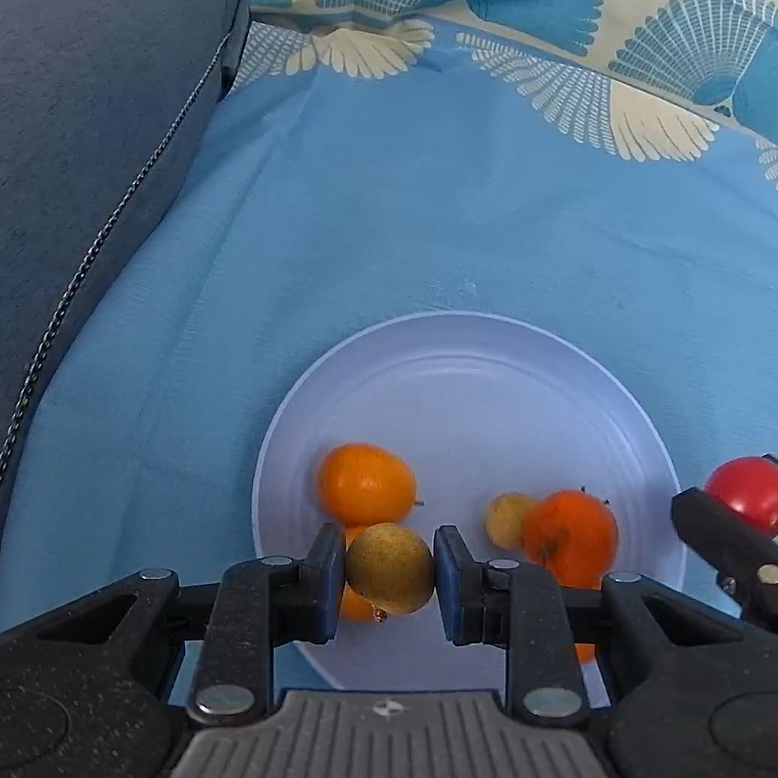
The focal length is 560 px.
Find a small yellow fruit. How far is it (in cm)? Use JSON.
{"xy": [508, 519], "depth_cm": 22.3}
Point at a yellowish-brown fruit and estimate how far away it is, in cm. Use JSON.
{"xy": [390, 567], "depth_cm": 13.0}
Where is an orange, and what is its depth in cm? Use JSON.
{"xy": [365, 484], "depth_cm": 21.2}
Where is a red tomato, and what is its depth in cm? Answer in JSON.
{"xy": [749, 496], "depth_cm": 13.7}
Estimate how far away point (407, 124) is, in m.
0.368
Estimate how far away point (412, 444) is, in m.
0.247
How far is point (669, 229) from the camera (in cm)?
36.3
